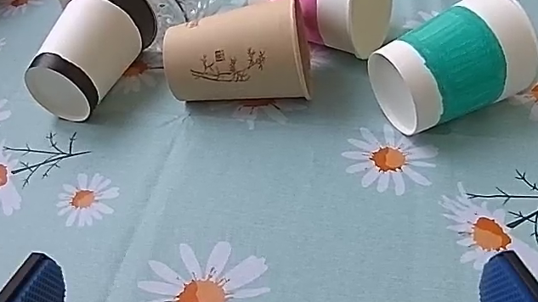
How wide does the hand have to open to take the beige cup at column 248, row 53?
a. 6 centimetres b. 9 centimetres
a
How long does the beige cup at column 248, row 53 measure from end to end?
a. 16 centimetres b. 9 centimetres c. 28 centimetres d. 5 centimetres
b
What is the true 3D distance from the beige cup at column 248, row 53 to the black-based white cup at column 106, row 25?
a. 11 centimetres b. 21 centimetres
a
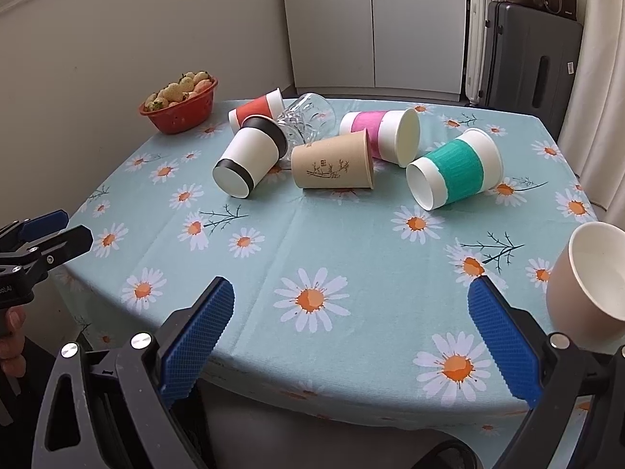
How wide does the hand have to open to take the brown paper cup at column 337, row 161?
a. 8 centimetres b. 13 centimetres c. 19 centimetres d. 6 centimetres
d
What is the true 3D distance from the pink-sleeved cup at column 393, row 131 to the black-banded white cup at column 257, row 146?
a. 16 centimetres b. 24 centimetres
a
